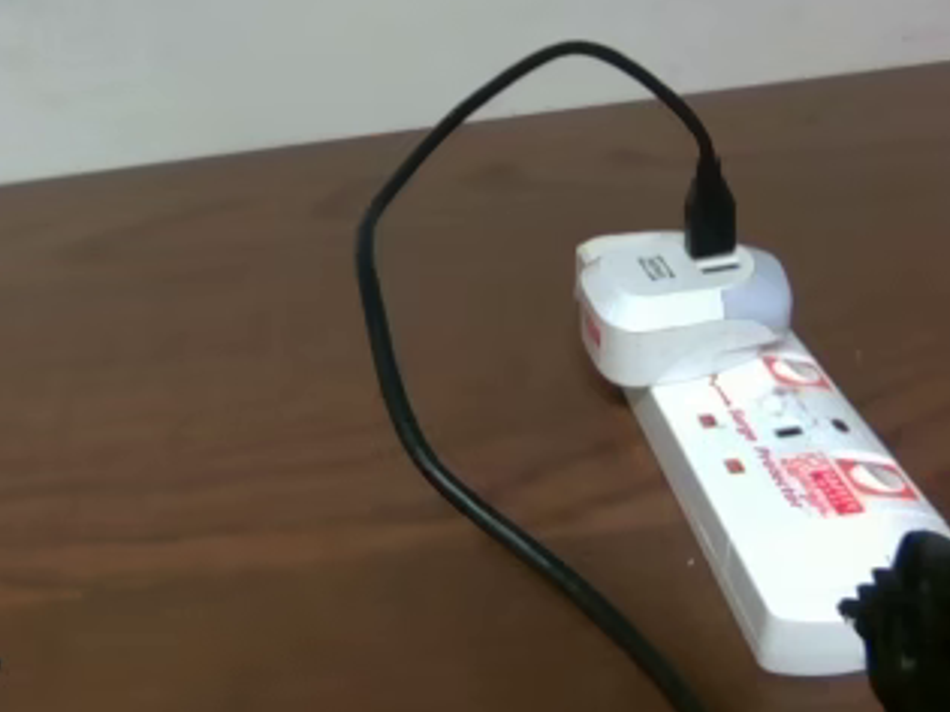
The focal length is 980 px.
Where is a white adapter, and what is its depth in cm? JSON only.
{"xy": [803, 502], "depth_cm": 28.9}
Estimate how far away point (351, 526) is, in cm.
33.7
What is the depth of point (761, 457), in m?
0.308
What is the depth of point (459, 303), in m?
0.445
